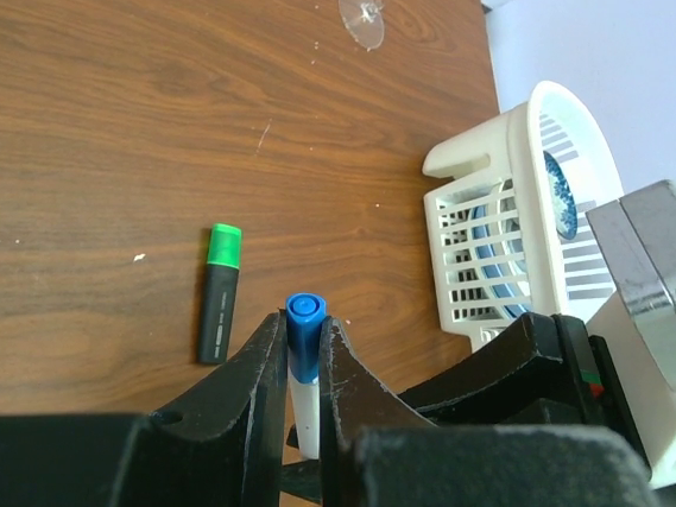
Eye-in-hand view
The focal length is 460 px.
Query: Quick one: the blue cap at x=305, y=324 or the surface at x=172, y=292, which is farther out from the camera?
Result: the surface at x=172, y=292
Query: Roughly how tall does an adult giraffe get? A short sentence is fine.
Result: An adult giraffe is usually about 5 meters tall.
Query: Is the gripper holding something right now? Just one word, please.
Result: Yes
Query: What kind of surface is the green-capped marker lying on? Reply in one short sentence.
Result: It is lying on a brown surface with a wood grain.
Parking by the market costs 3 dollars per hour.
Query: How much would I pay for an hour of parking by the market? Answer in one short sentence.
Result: An hour of parking there costs 3 dollars.
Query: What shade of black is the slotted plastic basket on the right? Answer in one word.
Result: White
